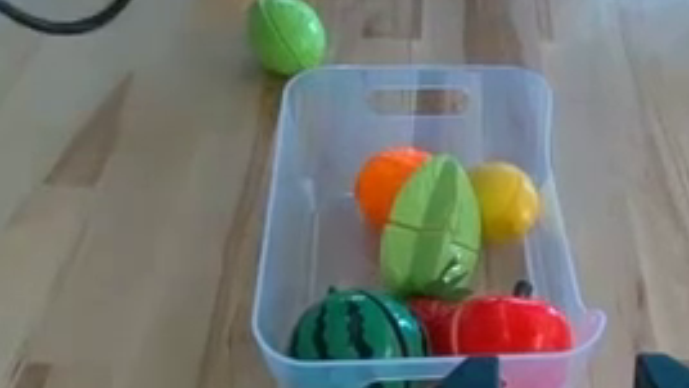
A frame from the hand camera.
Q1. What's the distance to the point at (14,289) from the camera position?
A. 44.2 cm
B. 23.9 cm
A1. A

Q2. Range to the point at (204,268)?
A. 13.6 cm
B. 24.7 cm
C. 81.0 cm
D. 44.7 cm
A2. D

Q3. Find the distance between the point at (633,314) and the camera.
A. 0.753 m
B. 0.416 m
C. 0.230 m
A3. B

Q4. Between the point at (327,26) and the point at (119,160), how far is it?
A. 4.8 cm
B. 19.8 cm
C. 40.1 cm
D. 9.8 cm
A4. B

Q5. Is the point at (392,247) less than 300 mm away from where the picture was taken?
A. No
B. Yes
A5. A

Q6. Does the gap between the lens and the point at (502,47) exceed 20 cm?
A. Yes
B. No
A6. A

